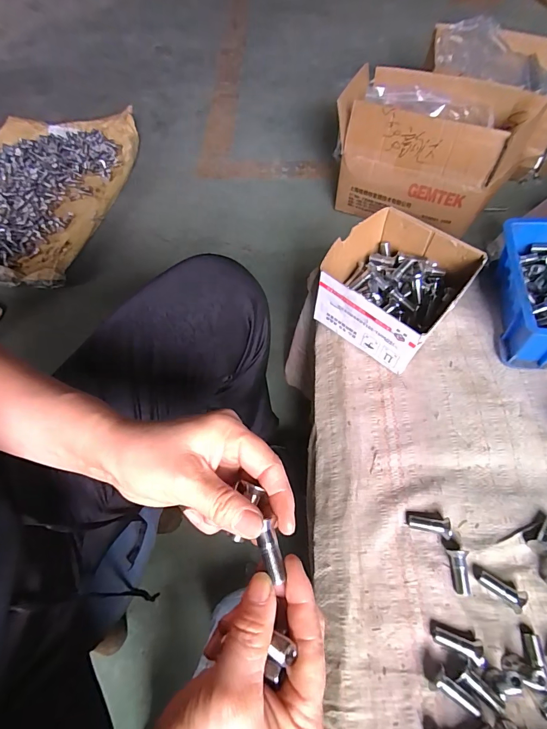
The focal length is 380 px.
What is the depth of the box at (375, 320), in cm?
44.6
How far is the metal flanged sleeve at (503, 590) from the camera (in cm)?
31.8
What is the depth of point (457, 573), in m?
0.32
